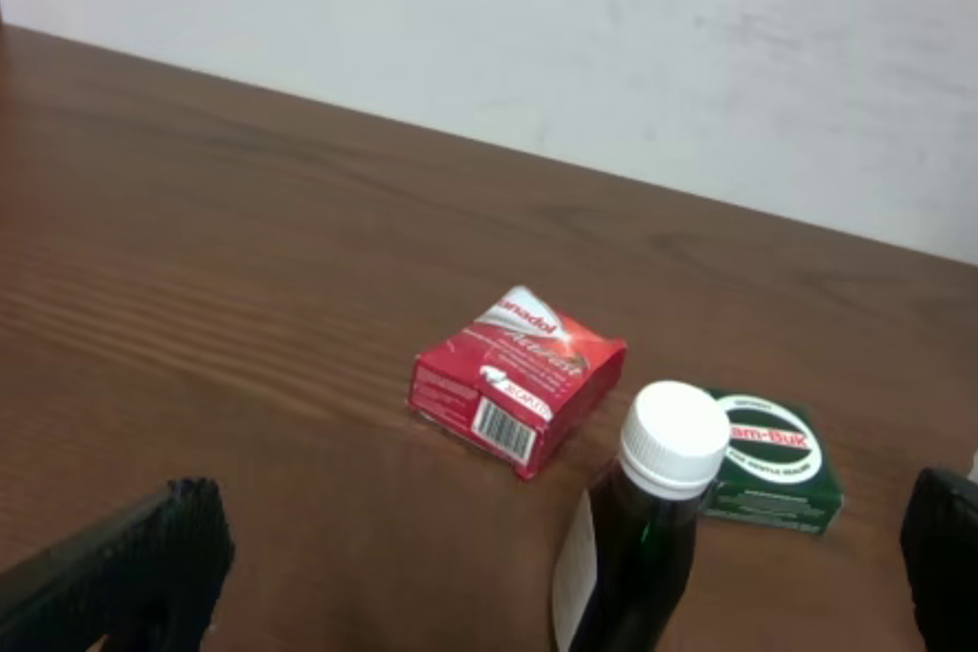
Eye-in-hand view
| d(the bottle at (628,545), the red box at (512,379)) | 4.6 inches |
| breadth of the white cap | 1.1 inches |
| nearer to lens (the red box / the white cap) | the white cap |
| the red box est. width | 2.8 inches |
